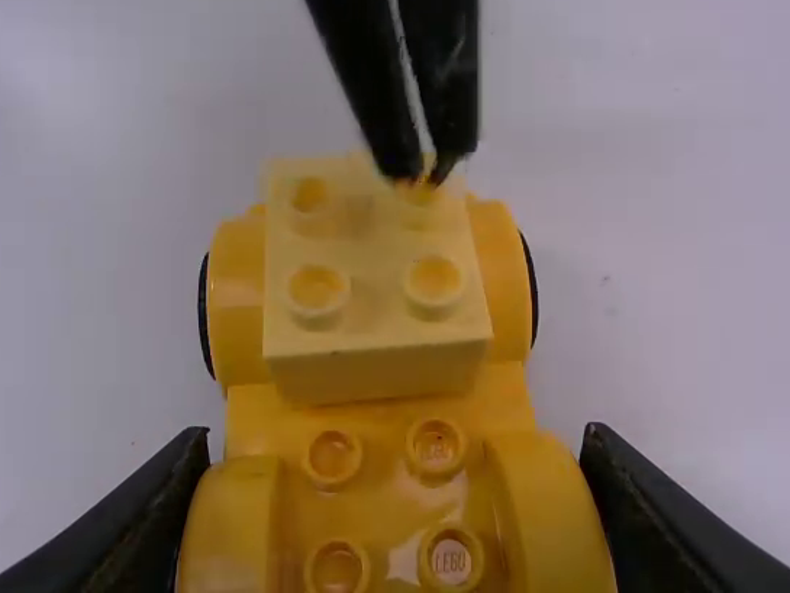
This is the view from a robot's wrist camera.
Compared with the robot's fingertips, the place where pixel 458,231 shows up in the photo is higher.
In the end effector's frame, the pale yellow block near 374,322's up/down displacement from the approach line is 2.8 cm up.
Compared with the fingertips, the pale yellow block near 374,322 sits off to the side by 0.4 cm left.
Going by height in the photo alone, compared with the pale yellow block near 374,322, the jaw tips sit lower.
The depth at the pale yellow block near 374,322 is 8.2 cm.
